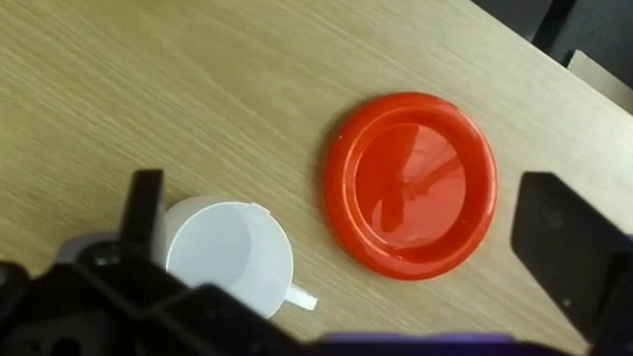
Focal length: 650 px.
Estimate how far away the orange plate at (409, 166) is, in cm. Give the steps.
Actual span: about 13.3 cm
Opposite edges: (410, 93), (410, 279)
Apparent span = 279 - 93 = 186 px
Depth = focal length * actual span / apparent span = 650 * 13.3 / 186 = 46.5 cm
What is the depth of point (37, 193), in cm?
41.2
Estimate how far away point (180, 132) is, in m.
0.436
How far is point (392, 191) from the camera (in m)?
0.467
